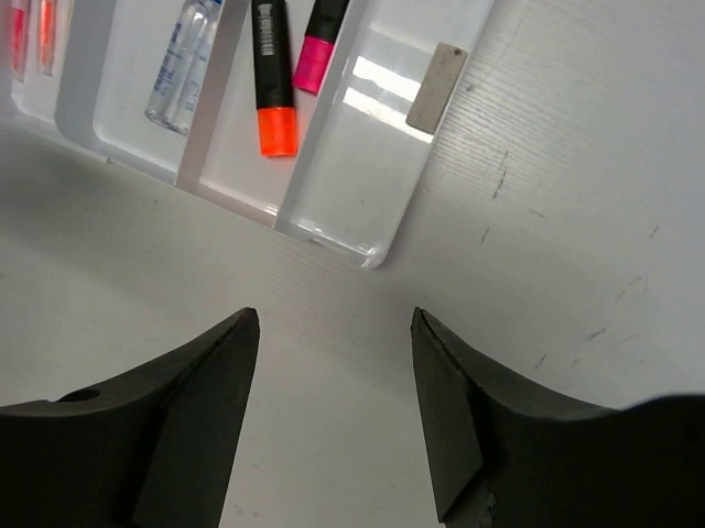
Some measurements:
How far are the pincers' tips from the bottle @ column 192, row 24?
The separation between the fingertips and the bottle @ column 192, row 24 measures 25.2 cm.
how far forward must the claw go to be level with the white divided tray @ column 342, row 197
Along where the gripper points, the separation between its tips and the white divided tray @ column 342, row 197 is 16.3 cm.
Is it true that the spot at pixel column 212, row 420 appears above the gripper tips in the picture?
No.
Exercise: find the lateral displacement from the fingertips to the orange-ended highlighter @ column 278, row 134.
Lining my fingers up with the orange-ended highlighter @ column 278, row 134 takes a sideways move of 4.8 cm to the left.
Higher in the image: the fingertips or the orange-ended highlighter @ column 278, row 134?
In the image, the orange-ended highlighter @ column 278, row 134 appears higher than the fingertips.
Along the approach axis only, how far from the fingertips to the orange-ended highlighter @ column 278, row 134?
Along the gripper's pointing direction, the orange-ended highlighter @ column 278, row 134 lies ahead of the fingertips by 18.4 cm.
